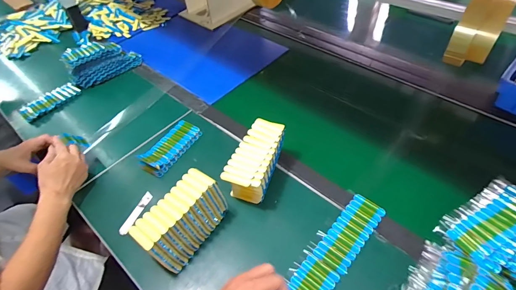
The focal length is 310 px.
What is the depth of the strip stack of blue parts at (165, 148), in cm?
73.4
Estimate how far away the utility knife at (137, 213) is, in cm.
63.5
